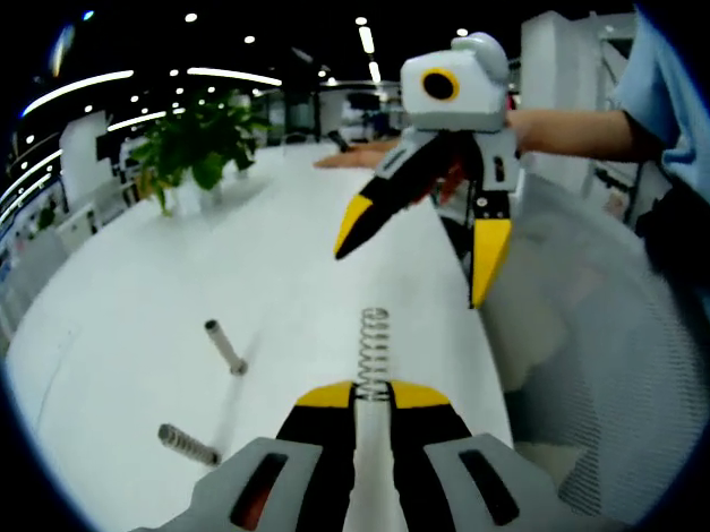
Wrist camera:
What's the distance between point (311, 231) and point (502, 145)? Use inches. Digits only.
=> 12.0
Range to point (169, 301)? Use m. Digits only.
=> 0.243
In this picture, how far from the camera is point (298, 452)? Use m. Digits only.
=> 0.051
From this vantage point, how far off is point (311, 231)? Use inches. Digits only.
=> 15.0
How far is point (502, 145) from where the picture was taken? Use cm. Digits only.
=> 12.9
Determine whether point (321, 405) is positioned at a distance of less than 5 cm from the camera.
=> no
